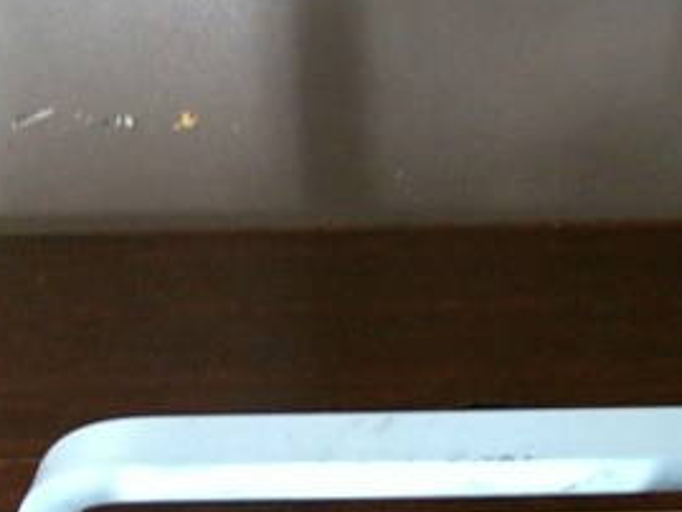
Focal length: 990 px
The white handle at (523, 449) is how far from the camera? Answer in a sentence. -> It's 154 mm away.
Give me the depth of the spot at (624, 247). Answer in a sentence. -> It's 282 mm away.
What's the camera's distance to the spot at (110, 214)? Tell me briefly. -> About 304 mm from the camera.
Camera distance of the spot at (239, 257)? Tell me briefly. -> 286 mm.
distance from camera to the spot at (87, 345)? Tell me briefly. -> Estimated at 250 mm.
